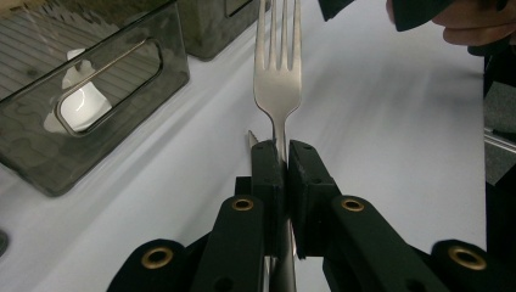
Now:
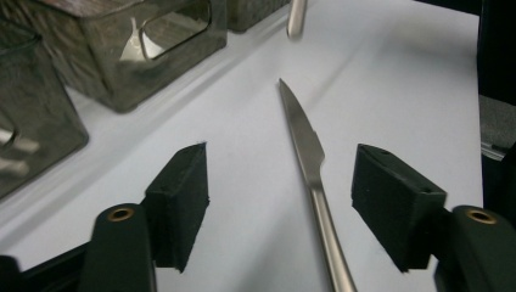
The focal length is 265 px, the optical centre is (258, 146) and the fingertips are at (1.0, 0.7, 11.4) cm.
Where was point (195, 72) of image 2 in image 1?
[149, 124]
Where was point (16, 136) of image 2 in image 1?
out of view
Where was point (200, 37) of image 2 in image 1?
[151, 83]
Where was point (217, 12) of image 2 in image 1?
[173, 45]
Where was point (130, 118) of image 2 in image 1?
[65, 202]
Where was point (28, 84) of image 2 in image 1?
out of view
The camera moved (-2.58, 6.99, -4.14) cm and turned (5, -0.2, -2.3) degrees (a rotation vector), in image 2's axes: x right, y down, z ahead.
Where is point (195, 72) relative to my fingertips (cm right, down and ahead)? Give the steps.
Same point in image 1: (149, 124)
Lens distortion: small
Corrected for the turn = (149, 124) rotated by (-5, 0.2, 2.3) degrees = (151, 143)
Shift in y = 143 − 72 = 71 px
Pixels from centre = 143 − 146 = -3 px
Depth = (focal length × move down − pixels from centre × move ahead) ÷ shift = (265 × 6.99 − (-3) × (-4.14)) ÷ 71 = (1852.35 − 12.42) ÷ 71 = 1839.93 ÷ 71 = 25.9 cm
Right of the camera = (x − centre x) × depth ÷ focal length = (195 − 258) × 25.9 ÷ 265 = -6.2 cm
Down from the camera = (y − centre y) × depth ÷ focal length = (72 − 146) × 25.9 ÷ 265 = -7.2 cm
From the fingertips = (right, down, depth) − fingertips = (-6.2, -7.2, 25.9) − (1.0, 0.7, 11.4) = (-7.2, -7.9, 14.5) cm
Is that point where the fingertips would close? no
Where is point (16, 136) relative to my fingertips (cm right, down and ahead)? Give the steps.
Same point in image 1: out of view, so can't triangulate
Depth ≈ 14.6 cm
Right of the camera ≈ -13.5 cm
Down from the camera ≈ -0.5 cm
From the fingertips = (right, down, depth) − fingertips = (-13.5, -0.5, 14.6) − (1.0, 0.7, 11.4) = (-14.5, -1.2, 3.2) cm
Is that point where the fingertips would close? no
